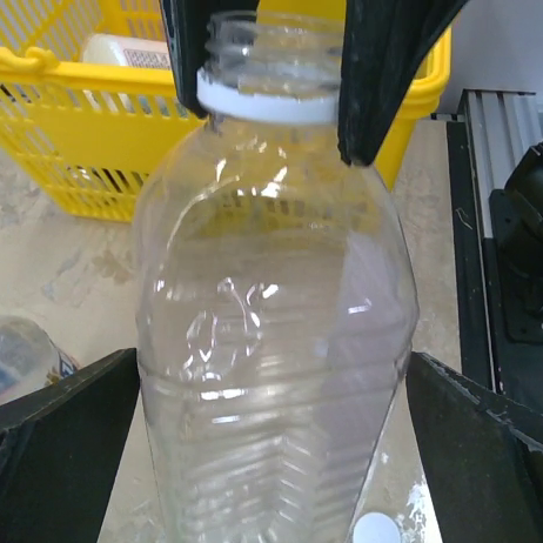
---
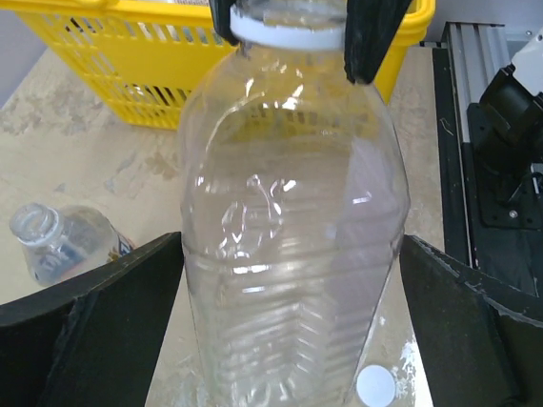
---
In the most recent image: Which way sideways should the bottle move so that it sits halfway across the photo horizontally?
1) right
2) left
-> 1) right
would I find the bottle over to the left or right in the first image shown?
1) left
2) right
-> 1) left
